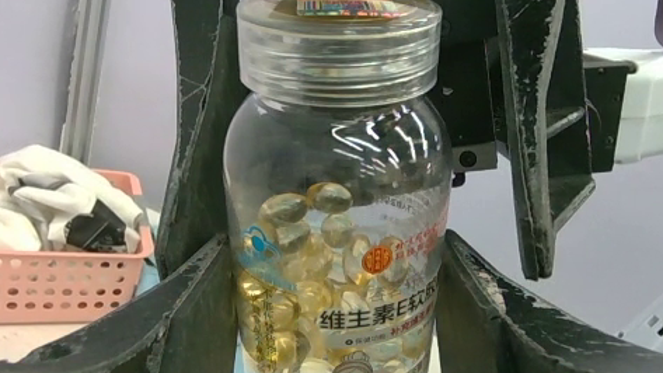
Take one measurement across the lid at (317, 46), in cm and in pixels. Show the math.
Real size ~ 3.8 cm
Opposite edges: (238, 43), (437, 51)
Size in the image = sqrt((437 - 238)**2 + (51 - 43)**2) = 199 px
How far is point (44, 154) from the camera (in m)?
0.589
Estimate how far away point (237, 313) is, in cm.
12.8
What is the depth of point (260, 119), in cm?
10.3
